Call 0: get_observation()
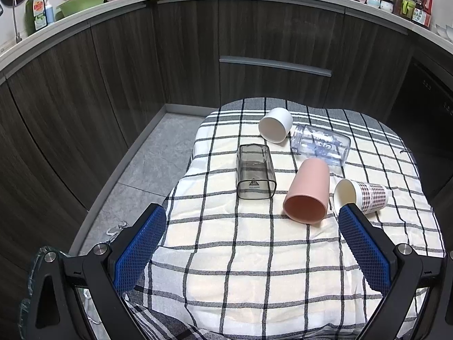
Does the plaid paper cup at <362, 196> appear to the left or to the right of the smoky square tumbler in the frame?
right
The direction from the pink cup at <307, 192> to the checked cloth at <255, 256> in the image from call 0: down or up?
down
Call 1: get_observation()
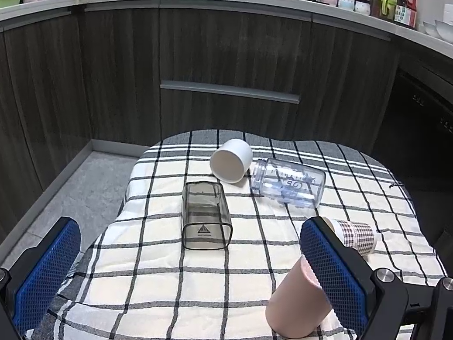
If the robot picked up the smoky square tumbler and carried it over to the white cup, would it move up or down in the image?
up
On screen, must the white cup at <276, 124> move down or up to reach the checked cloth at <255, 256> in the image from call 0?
down
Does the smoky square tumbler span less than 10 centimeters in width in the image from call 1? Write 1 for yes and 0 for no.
1
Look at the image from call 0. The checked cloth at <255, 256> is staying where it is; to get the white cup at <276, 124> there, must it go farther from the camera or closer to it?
closer
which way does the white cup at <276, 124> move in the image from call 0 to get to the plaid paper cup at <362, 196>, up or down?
down
